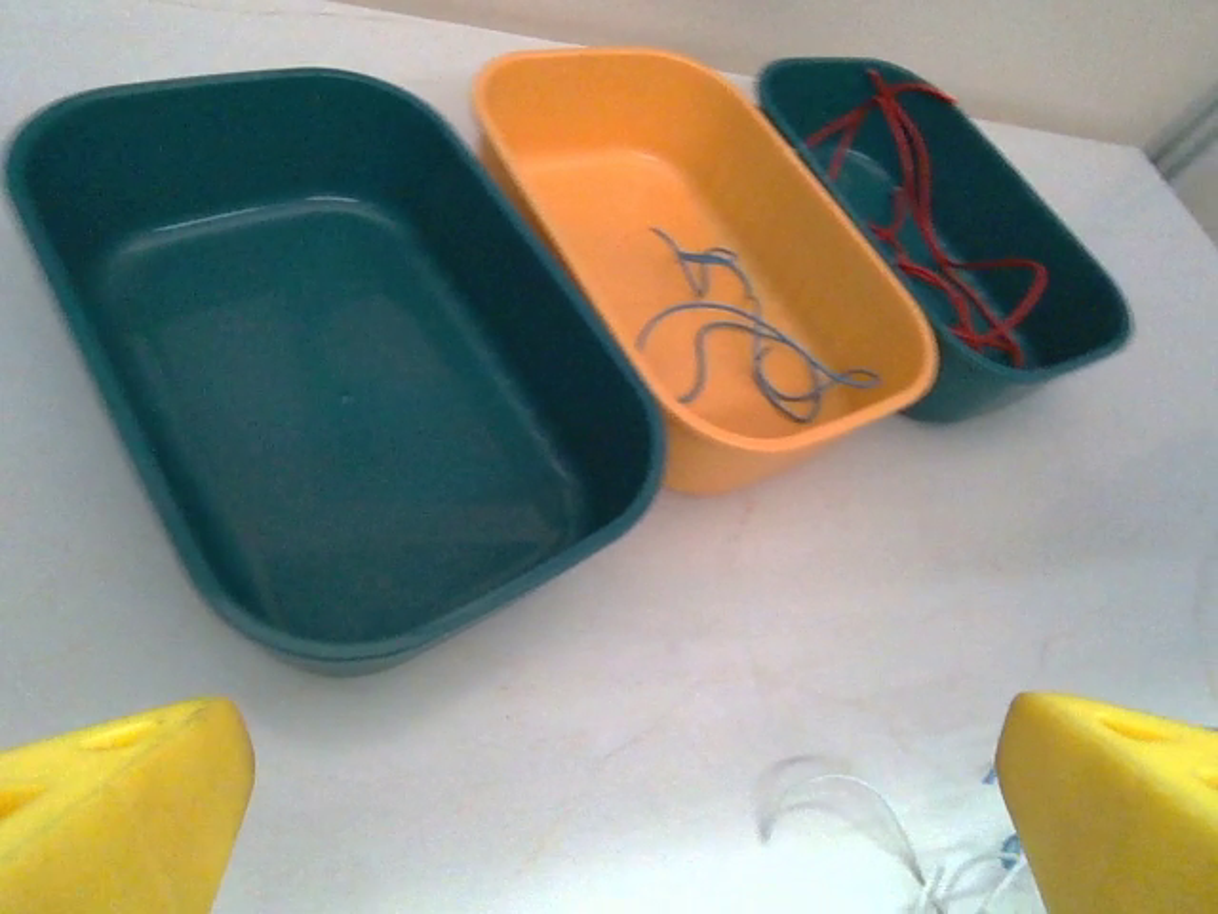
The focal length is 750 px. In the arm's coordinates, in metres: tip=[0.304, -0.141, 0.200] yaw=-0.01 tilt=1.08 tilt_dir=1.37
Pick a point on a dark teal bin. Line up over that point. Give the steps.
Dark teal bin: at (383, 419)
Going straight down, the gripper lands at: (438, 873)
Error right in the image ≈ -0.044 m
Error up in the image ≈ 0.166 m
Image right, in the arm's axes = (cos(yaw), sin(yaw)) = (cos(-0.01), sin(-0.01)) = (1.000, -0.010)
Image up, in the arm's axes = (-sin(yaw), cos(yaw)) = (0.010, 1.000)
Move = error right × image right + error up × image up = -0.044 × (1.000, -0.010) + 0.166 × (0.010, 1.000) = (-0.042, 0.166) m
Target = tip + move = (0.304, -0.141) + (-0.042, 0.166) = (0.262, 0.025) m
Length of the move = √((-0.042)² + 0.166²) = 0.171 m
Lined up already (within 0.02 m)? 0.171 ≥ 0.02, so no
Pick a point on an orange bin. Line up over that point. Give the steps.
Orange bin: at (615, 147)
Going straight down, the gripper lands at: (438, 873)
Error right in the image ≈ 0.054 m
Error up in the image ≈ 0.375 m
Image right, in the arm's axes = (cos(yaw), sin(yaw)) = (cos(-0.01), sin(-0.01)) = (1.000, -0.010)
Image up, in the arm's axes = (-sin(yaw), cos(yaw)) = (0.010, 1.000)
Move = error right × image right + error up × image up = 0.054 × (1.000, -0.010) + 0.375 × (0.010, 1.000) = (0.058, 0.374) m
Target = tip + move = (0.304, -0.141) + (0.058, 0.374) = (0.362, 0.233) m
Length of the move = √(0.058² + 0.374²) = 0.378 m
Lined up already (within 0.02 m)? 0.378 ≥ 0.02, so no
